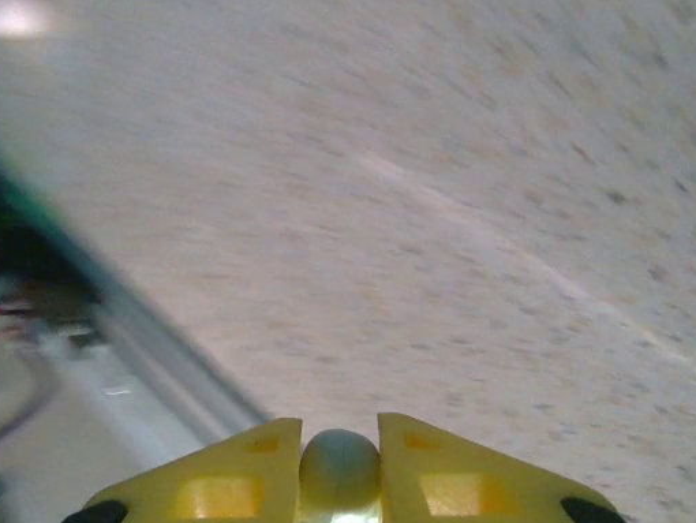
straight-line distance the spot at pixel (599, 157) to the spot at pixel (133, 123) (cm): 21.7
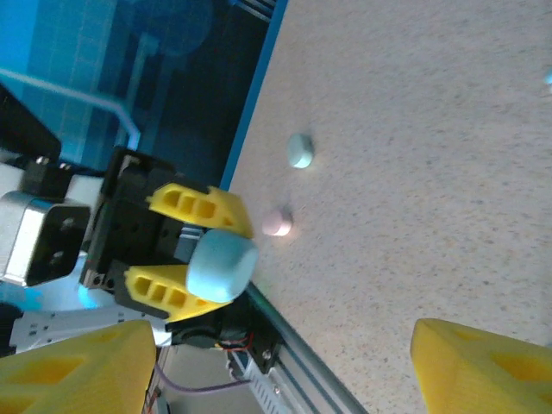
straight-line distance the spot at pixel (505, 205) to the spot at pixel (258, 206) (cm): 42.2
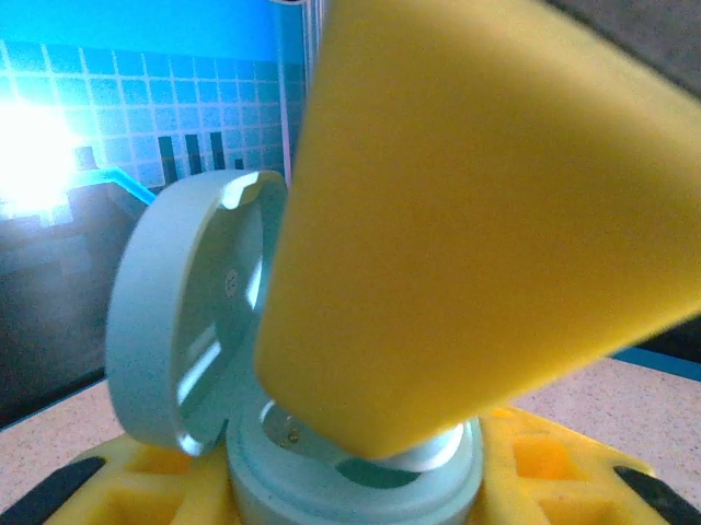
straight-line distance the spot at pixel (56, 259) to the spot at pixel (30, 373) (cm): 14.0
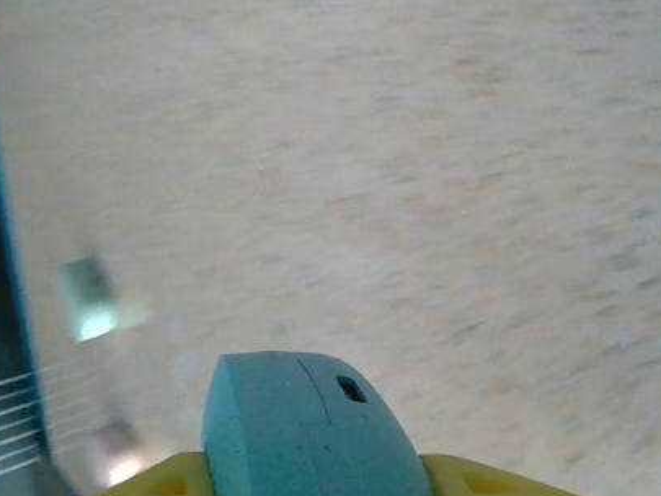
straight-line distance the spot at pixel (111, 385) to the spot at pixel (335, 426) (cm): 45.1
